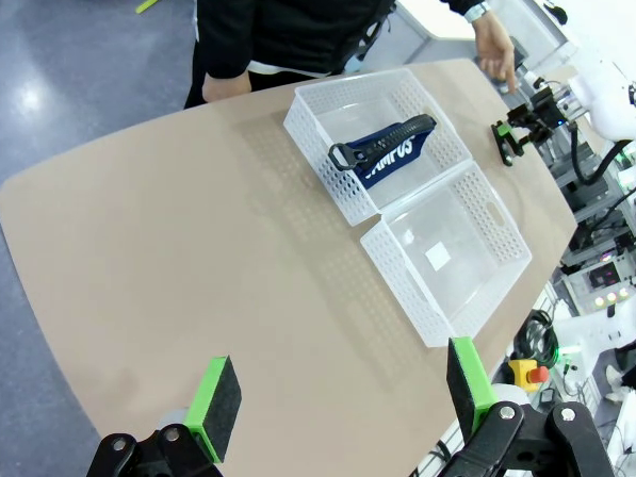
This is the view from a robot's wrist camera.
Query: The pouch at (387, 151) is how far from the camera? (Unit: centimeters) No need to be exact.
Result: Roughly 55 centimeters from the viewpoint.
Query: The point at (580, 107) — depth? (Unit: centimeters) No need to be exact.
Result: Maybe 64 centimeters.
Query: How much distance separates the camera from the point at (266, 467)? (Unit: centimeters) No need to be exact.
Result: 38 centimeters or so.
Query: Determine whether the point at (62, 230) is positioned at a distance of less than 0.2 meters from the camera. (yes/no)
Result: No
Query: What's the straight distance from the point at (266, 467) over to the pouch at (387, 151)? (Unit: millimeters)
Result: About 452 millimeters.
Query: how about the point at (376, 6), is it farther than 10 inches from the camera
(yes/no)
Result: Yes
